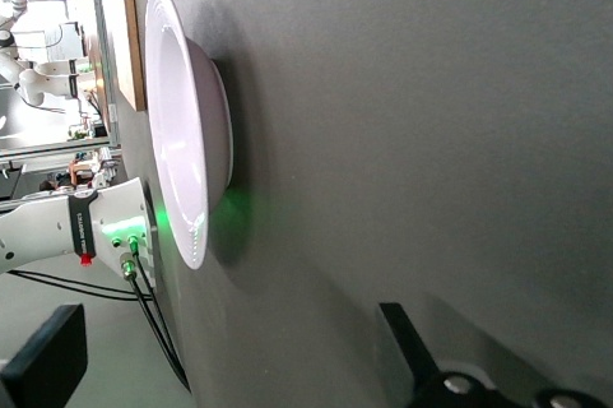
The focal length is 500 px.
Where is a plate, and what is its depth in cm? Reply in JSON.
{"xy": [203, 172], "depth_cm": 28.9}
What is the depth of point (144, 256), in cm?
93.1
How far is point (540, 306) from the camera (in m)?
0.119
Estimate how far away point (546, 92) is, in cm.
11.0
